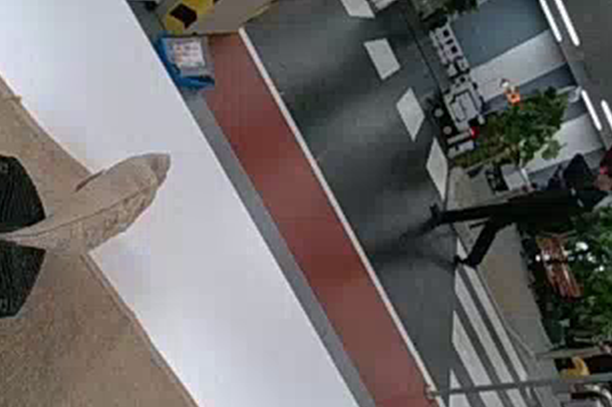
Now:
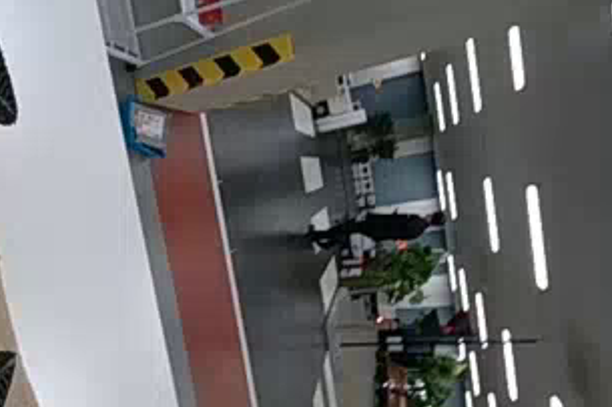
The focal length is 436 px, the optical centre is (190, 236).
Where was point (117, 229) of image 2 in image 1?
[148, 90]
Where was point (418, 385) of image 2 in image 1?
[580, 248]
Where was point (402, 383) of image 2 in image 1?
[559, 252]
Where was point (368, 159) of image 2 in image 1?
[446, 20]
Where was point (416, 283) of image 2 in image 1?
[546, 135]
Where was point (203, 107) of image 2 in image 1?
[239, 20]
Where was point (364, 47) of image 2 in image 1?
out of view
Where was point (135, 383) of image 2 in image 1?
[219, 240]
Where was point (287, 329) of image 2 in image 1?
[404, 225]
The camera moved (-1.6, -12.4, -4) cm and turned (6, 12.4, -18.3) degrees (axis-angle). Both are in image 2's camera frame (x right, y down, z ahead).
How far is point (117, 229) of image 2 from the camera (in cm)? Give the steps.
Match in image 1: (148, 90)
Lens distortion: small
Without the rotation = (148, 90) rotated by (-6, -12.4, 18.3) degrees = (96, 114)
Parallax in y = 114 - 229 = -115 px
Pixels from centre = 114 - 236 = -122 px
Depth = (focal length * move down - pixels from centre * move ahead) / parallax = (436 * (-12.4) - (-122) * (-4)) / (-115) = (-5406.4 - 488) / (-115) = -5894.4 / (-115) = 51.3 cm
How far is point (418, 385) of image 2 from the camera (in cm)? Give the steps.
Match in image 1: (580, 248)
Lens distortion: small
Without the rotation = (580, 248) rotated by (-6, -12.4, 18.3) degrees = (417, 382)
Parallax in y = 382 - 385 = -3 px, too small to triangulate
Depth ≈ 1127.8 cm
